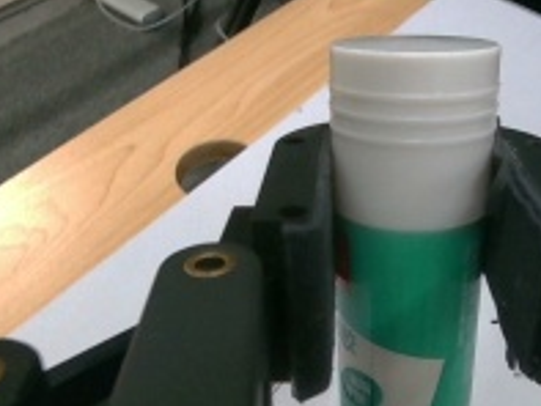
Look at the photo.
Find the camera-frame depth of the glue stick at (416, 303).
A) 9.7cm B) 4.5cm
A
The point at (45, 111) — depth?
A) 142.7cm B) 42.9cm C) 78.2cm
A
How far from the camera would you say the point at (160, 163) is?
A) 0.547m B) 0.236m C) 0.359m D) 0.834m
C
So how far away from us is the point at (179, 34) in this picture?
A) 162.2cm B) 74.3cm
A
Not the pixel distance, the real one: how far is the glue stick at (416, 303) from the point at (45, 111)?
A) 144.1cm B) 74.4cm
A
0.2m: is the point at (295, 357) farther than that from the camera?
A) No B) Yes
A
